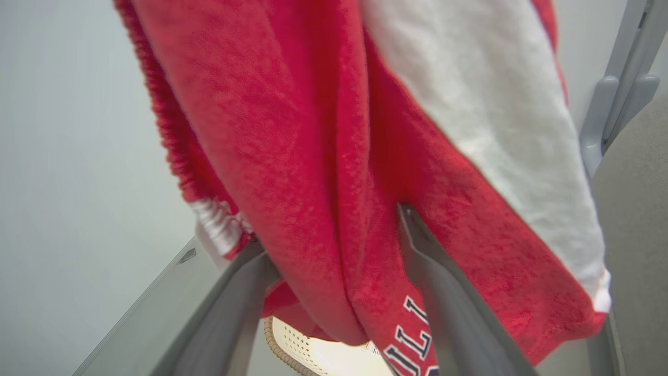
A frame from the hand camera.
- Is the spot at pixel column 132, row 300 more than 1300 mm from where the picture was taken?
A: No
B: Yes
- A
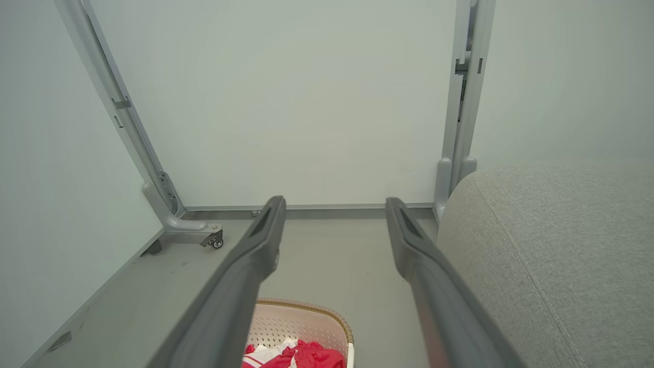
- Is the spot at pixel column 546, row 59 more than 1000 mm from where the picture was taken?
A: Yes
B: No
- B
